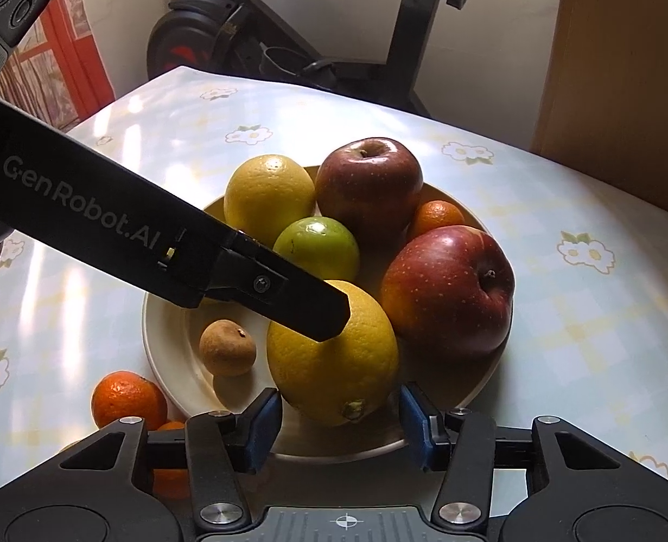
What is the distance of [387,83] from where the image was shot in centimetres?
75.7

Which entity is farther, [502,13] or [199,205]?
[502,13]

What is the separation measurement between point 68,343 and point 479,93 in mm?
1063

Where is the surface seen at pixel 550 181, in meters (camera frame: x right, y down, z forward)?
(0.185, -0.080, 0.307)

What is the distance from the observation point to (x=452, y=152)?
1.107ft

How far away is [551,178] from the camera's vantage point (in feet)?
1.018

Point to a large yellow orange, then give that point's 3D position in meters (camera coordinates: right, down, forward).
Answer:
[334, 355], at (0.000, 0.026, 0.124)

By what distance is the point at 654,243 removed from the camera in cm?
25.3

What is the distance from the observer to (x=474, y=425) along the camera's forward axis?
0.088 meters

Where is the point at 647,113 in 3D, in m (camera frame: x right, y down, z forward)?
(0.284, -0.151, 0.266)

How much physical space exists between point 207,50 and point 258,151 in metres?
0.749

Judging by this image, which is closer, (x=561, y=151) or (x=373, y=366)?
(x=373, y=366)

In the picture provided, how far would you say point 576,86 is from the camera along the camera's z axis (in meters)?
0.296

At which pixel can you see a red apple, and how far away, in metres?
[447, 290], 0.160 metres

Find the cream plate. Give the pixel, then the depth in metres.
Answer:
(165, 355), 0.193 metres

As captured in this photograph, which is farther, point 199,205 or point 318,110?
point 318,110

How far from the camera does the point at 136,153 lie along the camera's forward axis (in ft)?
1.241

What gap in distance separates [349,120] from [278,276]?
31.0cm

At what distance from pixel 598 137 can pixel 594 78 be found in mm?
61

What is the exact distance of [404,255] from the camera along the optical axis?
0.179 metres

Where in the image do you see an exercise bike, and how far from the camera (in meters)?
[262, 17], 0.779 meters

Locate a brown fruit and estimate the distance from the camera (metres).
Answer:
(228,347), 0.185 metres
